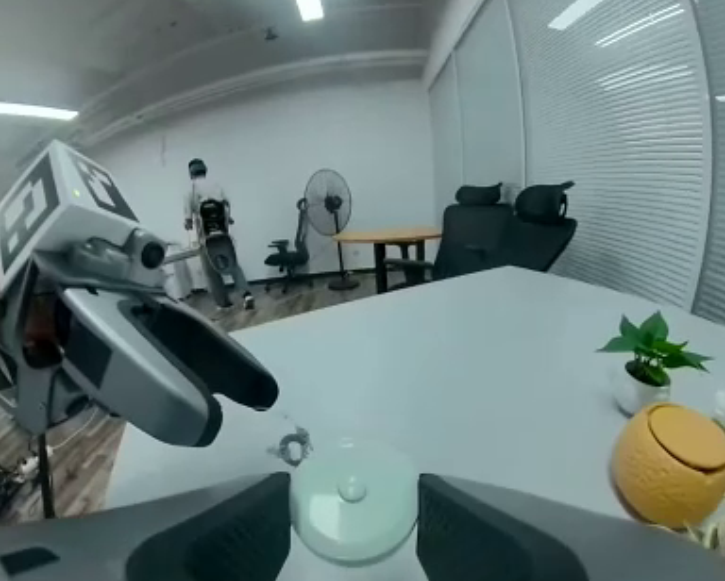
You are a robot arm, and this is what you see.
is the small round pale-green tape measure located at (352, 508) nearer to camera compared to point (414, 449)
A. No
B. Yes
B.

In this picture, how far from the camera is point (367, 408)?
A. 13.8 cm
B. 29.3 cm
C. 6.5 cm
B.

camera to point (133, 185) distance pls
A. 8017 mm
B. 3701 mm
B.

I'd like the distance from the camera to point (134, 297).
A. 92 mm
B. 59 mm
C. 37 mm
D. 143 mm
D.

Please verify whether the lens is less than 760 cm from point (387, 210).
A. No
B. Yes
B.

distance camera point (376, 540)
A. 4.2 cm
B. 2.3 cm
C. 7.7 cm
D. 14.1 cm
C.

